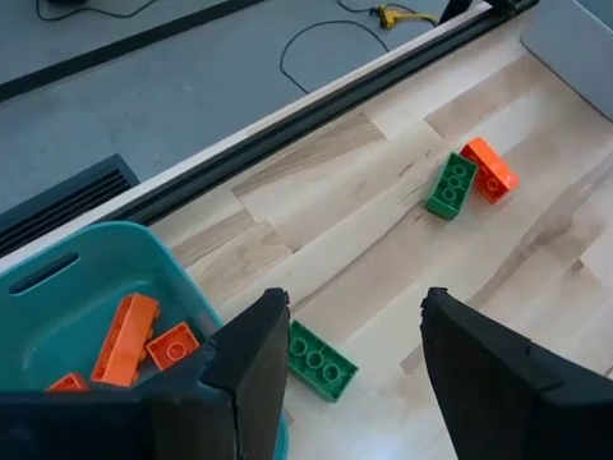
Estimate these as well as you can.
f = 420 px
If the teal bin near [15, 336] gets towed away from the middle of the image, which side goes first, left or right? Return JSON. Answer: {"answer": "left"}
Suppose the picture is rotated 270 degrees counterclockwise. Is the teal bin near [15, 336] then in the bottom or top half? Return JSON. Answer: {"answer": "top"}
